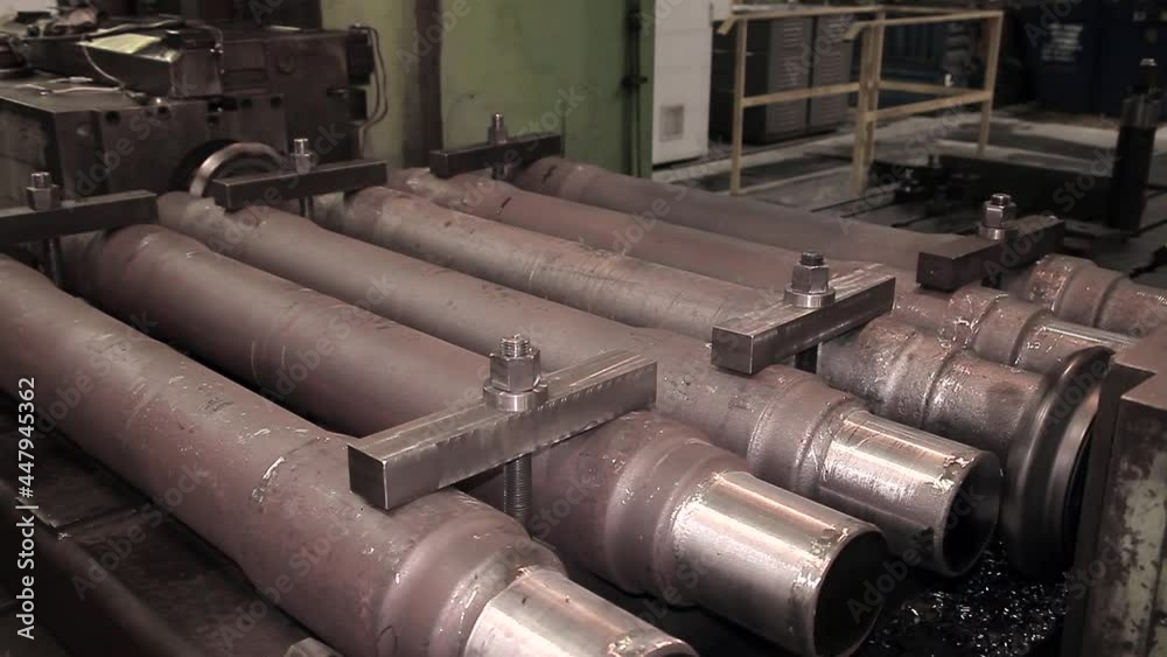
the metal bracket seen at (496,431) vs the surface at (962,301), which is further away
The surface at (962,301) sits farther back.
At what distance from the camera does the surface at (951,475) appear (m)?
Looks like 1.54 metres.
Which one is less deep in the scene, the surface at (172,300) or the pipe flange seen at (1052,468)?
The pipe flange seen at (1052,468).
Looking at this photo, what's the depth of the surface at (686,546) (m)?
Depth: 1.49 metres.
Estimate the true distance between the metal bracket seen at (496,431) and the pipe flange seen at (1052,468). Answer in m.
About 0.57 metres, straight-line.
How distant is the surface at (172,300) from the surface at (951,475) (m)?
Estimated: 1.00 metres.
